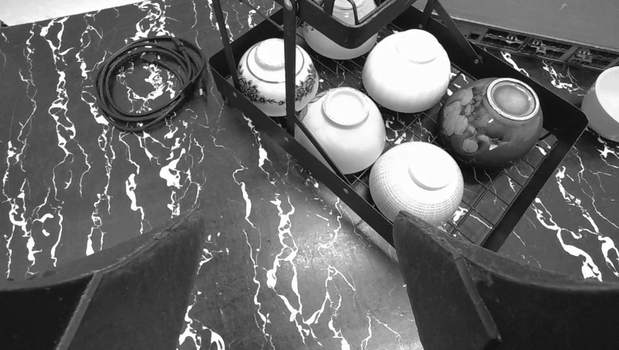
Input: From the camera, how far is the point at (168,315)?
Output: about 10.9 cm
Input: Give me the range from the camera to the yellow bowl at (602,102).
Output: about 41.4 cm
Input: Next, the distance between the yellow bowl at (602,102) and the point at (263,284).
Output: about 50.0 cm
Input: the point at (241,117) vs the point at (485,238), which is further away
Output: the point at (241,117)
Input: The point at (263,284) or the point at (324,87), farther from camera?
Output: the point at (324,87)
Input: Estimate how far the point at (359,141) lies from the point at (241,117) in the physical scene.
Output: about 18.5 cm
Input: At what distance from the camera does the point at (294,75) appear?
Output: about 27.7 cm
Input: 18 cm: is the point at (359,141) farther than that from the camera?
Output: yep
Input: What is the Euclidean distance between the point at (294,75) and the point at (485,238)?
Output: about 29.9 cm
